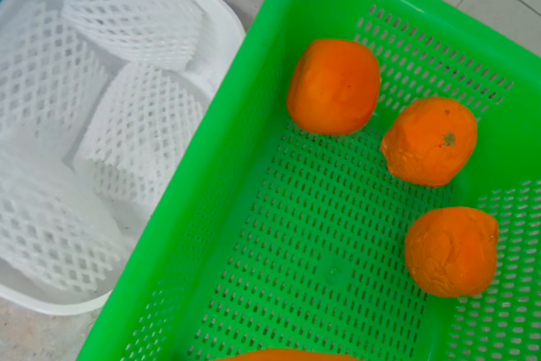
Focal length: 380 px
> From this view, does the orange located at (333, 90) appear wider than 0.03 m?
yes
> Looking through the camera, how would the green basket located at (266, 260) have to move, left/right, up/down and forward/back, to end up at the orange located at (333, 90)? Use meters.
0.051 m right, 0.125 m up, 0.021 m back
